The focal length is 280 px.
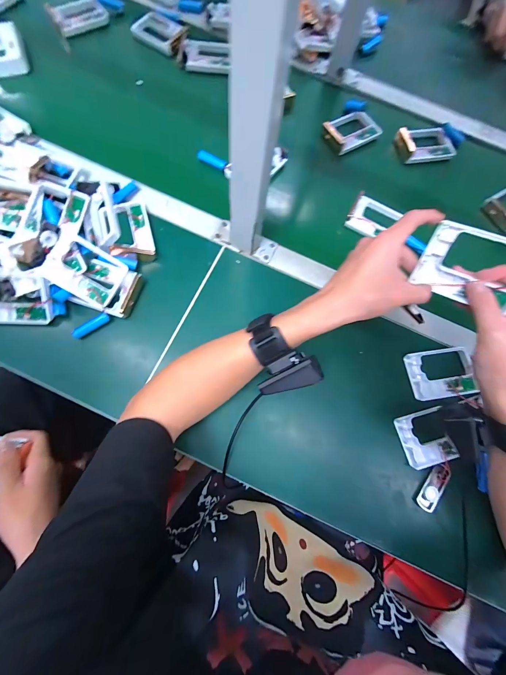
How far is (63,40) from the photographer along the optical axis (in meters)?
0.563

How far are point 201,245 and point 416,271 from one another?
30.4cm

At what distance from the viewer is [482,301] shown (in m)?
0.267

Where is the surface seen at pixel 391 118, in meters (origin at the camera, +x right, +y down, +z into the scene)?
(0.292, -0.460, 0.584)

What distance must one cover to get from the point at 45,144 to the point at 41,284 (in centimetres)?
27.8

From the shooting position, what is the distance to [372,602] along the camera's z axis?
0.284m

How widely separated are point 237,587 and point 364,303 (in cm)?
28.1

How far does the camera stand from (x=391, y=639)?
25.1cm

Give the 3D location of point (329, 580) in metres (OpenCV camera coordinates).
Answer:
(0.084, 0.268, 0.306)

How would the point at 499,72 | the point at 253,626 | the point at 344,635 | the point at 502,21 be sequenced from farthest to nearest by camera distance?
the point at 499,72, the point at 502,21, the point at 344,635, the point at 253,626

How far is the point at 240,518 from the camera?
310 mm

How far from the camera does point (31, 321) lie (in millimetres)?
384

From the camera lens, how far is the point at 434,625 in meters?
0.606

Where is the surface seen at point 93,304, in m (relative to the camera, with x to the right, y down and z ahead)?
(-0.217, -0.045, 0.377)

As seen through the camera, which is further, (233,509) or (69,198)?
(69,198)

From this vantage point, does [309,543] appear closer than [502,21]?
Yes

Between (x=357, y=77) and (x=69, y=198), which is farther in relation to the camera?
(x=357, y=77)

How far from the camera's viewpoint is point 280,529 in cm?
35.2

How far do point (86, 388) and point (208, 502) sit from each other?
25.6 cm

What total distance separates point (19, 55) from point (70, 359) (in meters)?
0.573

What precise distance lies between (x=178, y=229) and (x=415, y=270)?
339 mm

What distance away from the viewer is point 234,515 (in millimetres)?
310

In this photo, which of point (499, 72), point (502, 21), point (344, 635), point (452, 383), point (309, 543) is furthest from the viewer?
point (499, 72)
